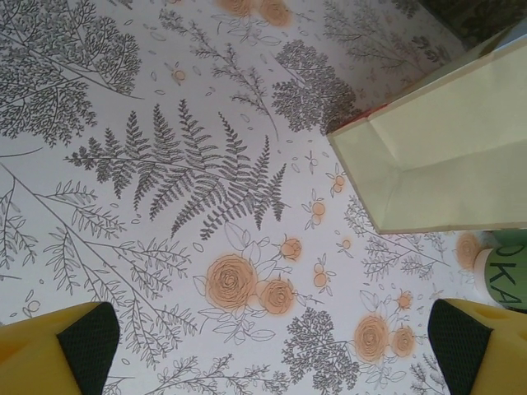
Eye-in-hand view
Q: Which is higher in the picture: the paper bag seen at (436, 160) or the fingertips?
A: The paper bag seen at (436, 160).
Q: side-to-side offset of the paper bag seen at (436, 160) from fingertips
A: 118 millimeters right.
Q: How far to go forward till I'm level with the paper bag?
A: 145 millimeters.
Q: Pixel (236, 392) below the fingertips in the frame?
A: Yes.
